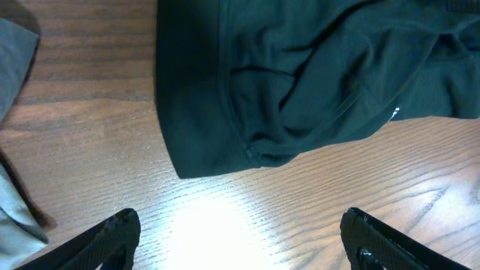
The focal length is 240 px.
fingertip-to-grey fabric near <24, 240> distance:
6 inches
